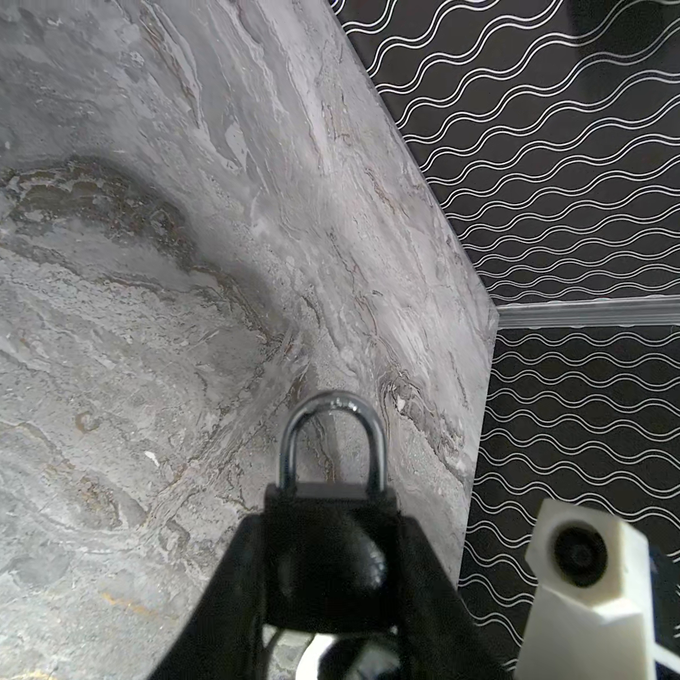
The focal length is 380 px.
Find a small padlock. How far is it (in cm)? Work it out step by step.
Location: (328, 525)
Edges: (263, 511), (398, 511)
Span in the image = 398 - 263 = 135 px
Physical span ≈ 3.1 cm
Depth = focal length × physical span / span in the image = 380 × 3.1 / 135 = 8.7 cm
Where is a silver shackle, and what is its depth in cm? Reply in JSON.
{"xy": [336, 400], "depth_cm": 9.0}
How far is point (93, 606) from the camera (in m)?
0.240
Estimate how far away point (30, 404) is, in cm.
21.9
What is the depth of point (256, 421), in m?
0.337
